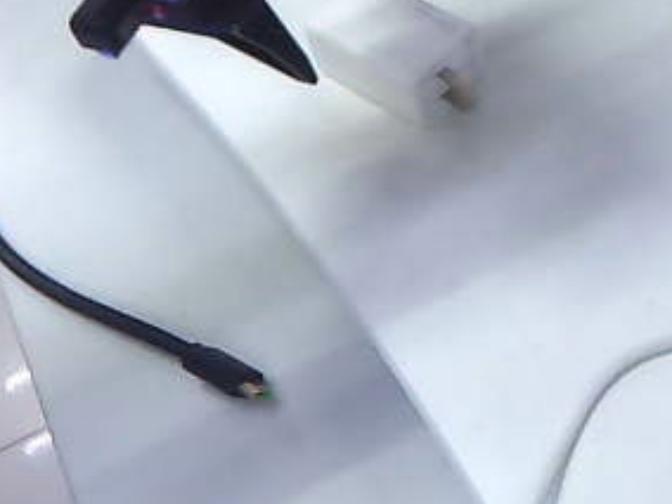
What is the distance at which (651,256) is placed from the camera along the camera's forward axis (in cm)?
41.2

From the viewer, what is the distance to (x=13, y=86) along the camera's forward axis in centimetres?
62.9

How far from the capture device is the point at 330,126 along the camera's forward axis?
1.617ft

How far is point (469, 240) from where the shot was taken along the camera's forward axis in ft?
1.433

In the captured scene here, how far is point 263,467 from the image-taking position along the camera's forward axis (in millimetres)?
452

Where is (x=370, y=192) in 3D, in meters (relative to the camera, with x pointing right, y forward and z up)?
(0.015, 0.464, 0.026)

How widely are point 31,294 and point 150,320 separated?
0.066 m

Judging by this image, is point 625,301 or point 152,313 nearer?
point 625,301

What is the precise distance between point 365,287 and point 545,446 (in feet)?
0.331

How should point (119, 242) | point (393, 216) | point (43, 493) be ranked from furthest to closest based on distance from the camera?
point (43, 493), point (119, 242), point (393, 216)

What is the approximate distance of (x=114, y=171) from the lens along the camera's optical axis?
1.871 ft

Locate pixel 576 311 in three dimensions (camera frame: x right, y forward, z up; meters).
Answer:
(0.092, 0.406, -0.023)

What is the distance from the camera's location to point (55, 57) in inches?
25.03

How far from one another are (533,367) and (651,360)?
0.142ft

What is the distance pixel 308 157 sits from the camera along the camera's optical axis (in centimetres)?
48.5

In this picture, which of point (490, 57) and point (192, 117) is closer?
point (490, 57)

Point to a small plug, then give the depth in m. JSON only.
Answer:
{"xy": [228, 372], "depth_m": 0.471}

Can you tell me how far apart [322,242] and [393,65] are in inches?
3.24
